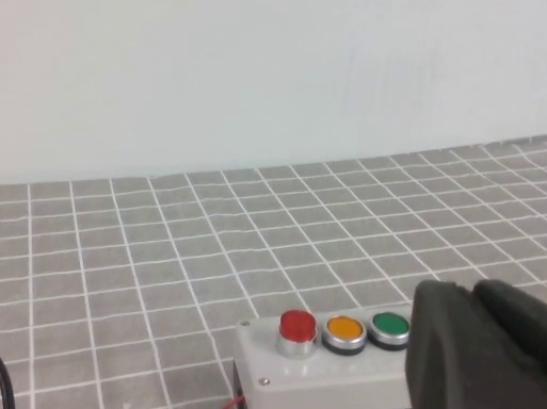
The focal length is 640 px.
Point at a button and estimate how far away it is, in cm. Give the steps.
Pixel: (343, 336)
Edge pixels: (322, 333), (364, 337)
Span in the image = √((364 − 322)² + (337 − 333)²) = 42 px
Physical span ≈ 2.8 cm
Depth = focal length × physical span / span in the image = 640 × 2.8 / 42 = 42.7 cm
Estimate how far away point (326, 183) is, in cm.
80.8
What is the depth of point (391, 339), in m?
0.434
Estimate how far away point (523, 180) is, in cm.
81.7
